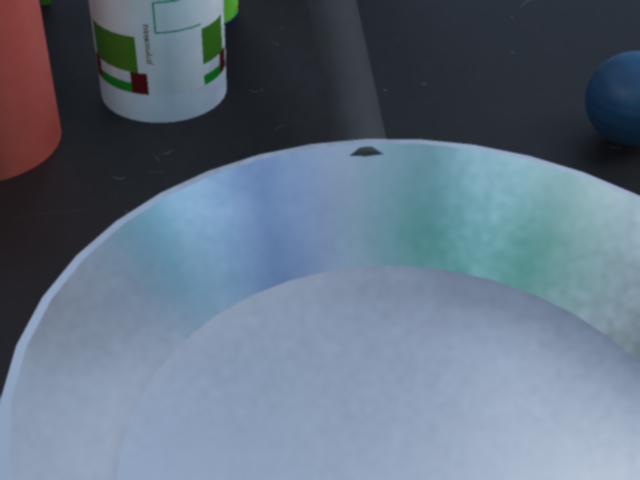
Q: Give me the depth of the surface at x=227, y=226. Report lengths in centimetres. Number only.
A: 35.7
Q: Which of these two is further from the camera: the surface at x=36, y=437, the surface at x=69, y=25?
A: surface at x=69, y=25
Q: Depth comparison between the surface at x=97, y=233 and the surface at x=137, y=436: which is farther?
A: surface at x=97, y=233
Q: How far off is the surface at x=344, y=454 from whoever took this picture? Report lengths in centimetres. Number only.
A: 30.8
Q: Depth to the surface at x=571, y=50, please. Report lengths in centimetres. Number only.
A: 52.6
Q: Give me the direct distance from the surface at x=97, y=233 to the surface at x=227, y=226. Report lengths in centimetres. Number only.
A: 6.9
